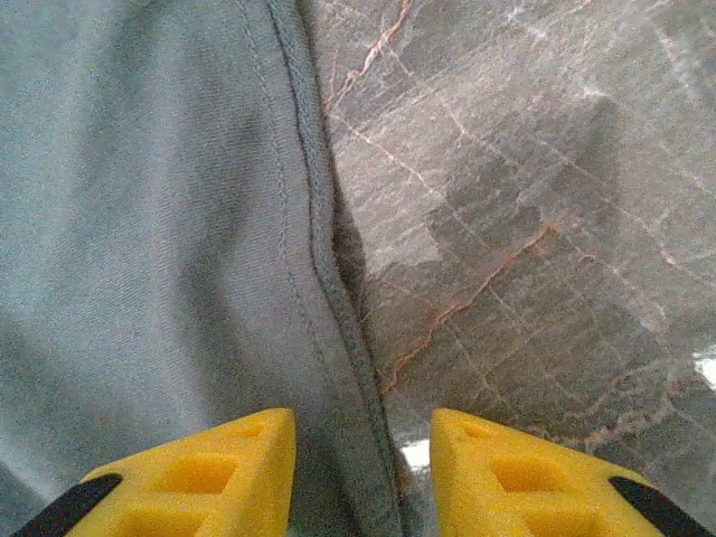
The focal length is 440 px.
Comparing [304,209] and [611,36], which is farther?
[304,209]

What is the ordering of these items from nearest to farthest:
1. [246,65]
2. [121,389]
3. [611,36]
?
[611,36]
[246,65]
[121,389]

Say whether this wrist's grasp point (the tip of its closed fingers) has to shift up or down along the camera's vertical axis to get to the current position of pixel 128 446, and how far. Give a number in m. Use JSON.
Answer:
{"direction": "down", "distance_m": 0.018}

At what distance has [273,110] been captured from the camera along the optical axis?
9.5 cm

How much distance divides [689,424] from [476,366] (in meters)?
0.04

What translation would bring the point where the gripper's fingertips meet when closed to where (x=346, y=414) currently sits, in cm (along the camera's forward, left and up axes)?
(0.7, 0.4, 0.1)

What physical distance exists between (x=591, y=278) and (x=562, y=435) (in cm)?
3.3

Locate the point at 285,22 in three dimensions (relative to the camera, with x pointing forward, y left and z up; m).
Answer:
(0.090, 0.016, 0.050)

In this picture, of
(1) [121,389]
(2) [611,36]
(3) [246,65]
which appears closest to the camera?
(2) [611,36]

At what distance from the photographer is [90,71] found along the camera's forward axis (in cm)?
10.8

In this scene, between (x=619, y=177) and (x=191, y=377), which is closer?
(x=619, y=177)

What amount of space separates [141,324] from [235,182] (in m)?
0.05

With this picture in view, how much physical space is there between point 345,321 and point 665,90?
0.238 ft

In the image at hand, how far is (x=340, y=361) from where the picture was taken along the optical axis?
3.88 inches

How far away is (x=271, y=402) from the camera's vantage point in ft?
0.35

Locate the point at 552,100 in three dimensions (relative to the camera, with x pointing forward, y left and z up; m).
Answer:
(0.077, -0.034, 0.029)

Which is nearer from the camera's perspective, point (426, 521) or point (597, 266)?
point (597, 266)

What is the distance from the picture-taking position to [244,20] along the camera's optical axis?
0.09m

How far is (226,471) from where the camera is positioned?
0.07 metres

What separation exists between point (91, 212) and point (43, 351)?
0.05 m

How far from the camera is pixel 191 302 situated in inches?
4.25

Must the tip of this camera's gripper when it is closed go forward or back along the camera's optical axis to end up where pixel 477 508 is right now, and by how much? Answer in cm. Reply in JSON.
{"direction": "back", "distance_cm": 3.5}

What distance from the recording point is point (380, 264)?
9.4 centimetres

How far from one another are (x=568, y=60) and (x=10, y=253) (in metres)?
0.15

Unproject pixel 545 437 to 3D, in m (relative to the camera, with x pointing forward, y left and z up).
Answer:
(0.089, -0.037, -0.036)

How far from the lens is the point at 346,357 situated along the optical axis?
9.8 cm

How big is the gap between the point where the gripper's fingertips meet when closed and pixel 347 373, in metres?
0.01
